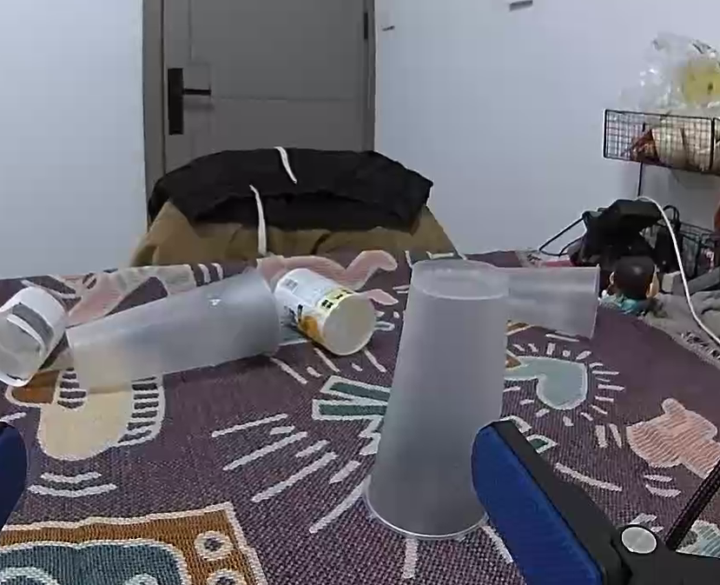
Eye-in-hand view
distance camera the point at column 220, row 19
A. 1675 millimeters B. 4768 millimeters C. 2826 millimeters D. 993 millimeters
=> A.
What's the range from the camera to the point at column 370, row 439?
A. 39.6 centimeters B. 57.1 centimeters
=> A.
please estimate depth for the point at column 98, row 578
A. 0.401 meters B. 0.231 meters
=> B.
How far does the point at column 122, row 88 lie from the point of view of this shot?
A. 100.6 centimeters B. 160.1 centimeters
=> B.
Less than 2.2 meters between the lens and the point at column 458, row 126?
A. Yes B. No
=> A.
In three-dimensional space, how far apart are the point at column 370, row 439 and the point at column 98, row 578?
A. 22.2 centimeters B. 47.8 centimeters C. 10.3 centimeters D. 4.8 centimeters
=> A.
